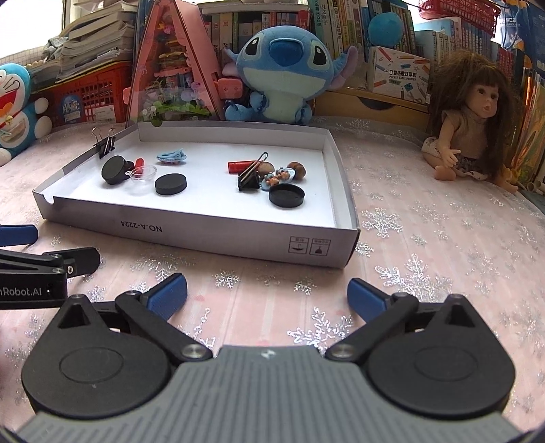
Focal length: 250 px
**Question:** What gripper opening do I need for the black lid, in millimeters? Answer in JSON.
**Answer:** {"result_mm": 33}

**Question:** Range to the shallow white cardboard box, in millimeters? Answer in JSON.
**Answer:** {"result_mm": 165}

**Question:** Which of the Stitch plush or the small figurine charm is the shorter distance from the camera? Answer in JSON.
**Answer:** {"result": "small figurine charm"}

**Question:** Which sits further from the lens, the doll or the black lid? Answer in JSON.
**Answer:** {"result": "doll"}

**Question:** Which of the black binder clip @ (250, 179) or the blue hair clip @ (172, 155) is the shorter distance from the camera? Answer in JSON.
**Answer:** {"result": "black binder clip"}

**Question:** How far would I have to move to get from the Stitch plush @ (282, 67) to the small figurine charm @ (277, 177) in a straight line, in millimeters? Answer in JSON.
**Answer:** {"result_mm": 172}

